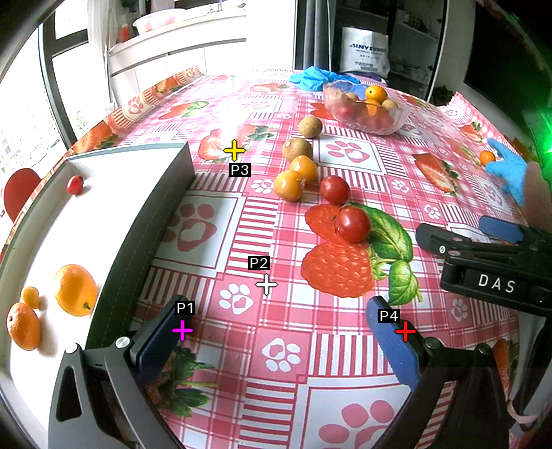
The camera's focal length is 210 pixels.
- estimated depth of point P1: 4 inches
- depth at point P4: 3 inches
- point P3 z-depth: 8 inches
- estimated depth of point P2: 5 inches
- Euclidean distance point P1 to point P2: 2 inches
